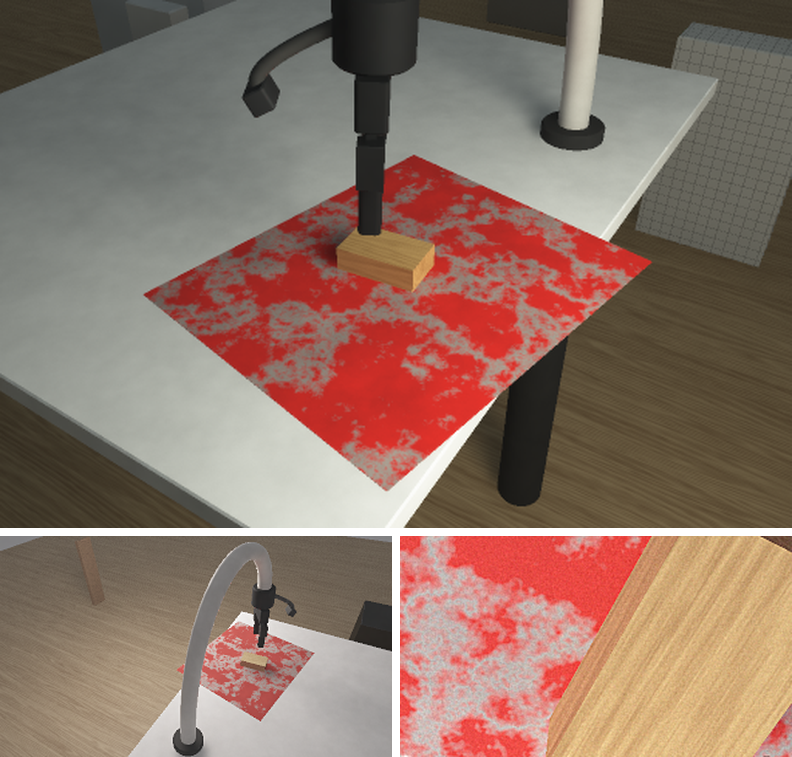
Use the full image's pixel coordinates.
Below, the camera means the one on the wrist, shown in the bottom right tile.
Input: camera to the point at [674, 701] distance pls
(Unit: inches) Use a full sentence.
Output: In this image, the depth of the point at [674, 701] is roughly 8.1 in.
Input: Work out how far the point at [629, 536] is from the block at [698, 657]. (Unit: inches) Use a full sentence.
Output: The block at [698, 657] lies at a distance from the point at [629, 536] of about 1.7 in.
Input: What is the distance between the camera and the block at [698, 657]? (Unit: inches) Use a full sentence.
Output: Looking through the camera, the block at [698, 657] is about 7.8 in away.
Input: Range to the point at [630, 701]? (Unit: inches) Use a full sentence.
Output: The point at [630, 701] has a depth from the camera of 8.1 in.
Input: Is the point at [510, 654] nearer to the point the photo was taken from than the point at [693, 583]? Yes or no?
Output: No.
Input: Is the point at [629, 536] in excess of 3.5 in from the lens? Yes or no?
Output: Yes.
